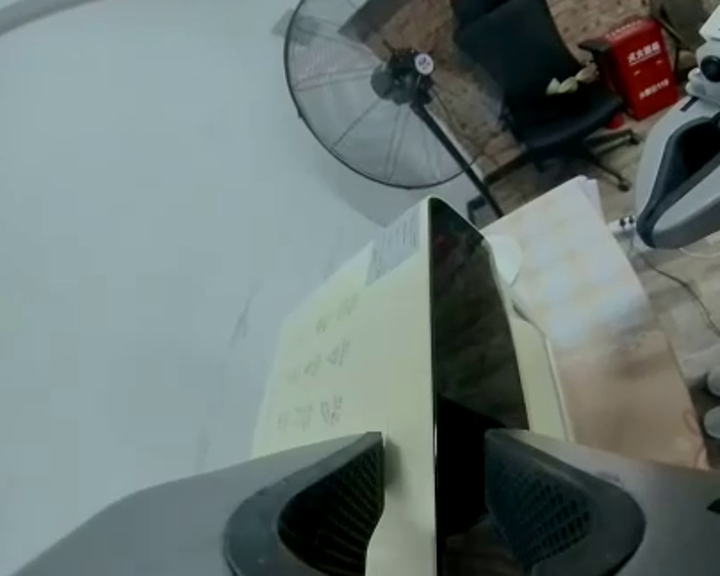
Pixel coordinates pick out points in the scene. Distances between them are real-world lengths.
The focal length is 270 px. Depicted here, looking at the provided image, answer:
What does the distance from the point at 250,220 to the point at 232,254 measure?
0.348 feet

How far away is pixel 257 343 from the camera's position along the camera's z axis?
536mm

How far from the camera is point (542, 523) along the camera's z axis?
47 mm

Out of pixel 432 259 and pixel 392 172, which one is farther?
pixel 392 172

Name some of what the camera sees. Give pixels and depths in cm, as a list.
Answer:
- door (464, 380): 10.6 cm

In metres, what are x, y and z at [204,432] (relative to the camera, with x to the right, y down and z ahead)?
(-0.270, 0.233, 0.406)

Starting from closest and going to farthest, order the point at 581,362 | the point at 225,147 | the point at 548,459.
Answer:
1. the point at 548,459
2. the point at 581,362
3. the point at 225,147

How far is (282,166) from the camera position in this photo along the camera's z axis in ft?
2.53

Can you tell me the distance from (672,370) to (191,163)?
3.055 feet

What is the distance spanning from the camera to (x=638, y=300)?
0.22 m

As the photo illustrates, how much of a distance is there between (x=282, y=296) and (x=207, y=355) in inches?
8.07

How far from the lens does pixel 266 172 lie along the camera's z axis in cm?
72.5

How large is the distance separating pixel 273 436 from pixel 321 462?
0.347 ft

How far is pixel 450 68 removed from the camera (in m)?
1.26

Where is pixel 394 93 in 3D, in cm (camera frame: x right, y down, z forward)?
(8.4, -62.9, 76.9)

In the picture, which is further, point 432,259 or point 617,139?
point 617,139

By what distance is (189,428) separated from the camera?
39.6cm

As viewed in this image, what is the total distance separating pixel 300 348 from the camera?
0.17 metres
